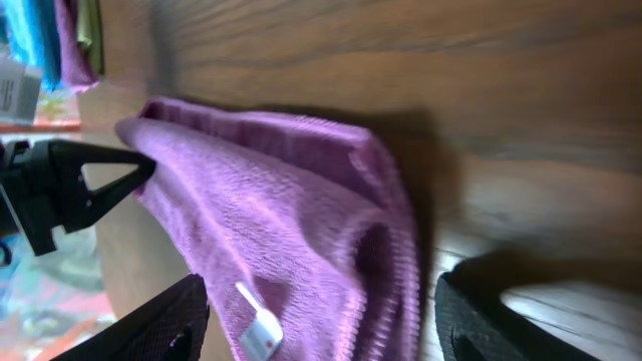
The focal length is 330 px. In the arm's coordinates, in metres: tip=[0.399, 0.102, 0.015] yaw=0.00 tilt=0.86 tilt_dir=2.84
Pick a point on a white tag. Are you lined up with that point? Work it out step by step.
White tag: pixel (263, 332)
Spot straight below the gripper: (378, 268)
Offset right in the picture ≈ -0.045 m
Offset up in the picture ≈ -0.041 m
Picture right, in the arm's axes = (cos(yaw), sin(yaw)) = (cos(0.00), sin(0.00)) = (1.000, 0.000)
Picture up, in the arm's axes = (-sin(yaw), cos(yaw)) = (0.000, 1.000)
Move = offset right × picture right + offset up × picture up = -0.045 × (1.000, 0.000) + (-0.041) × (0.000, 1.000) = (-0.045, -0.041) m
Goal = tip + move = (0.399, 0.102) + (-0.045, -0.041) = (0.354, 0.061) m
Distance to move = √((-0.045)² + (-0.041)²) = 0.061 m
Lined up (within 0.02 m)? 0.061 ≥ 0.02, so no
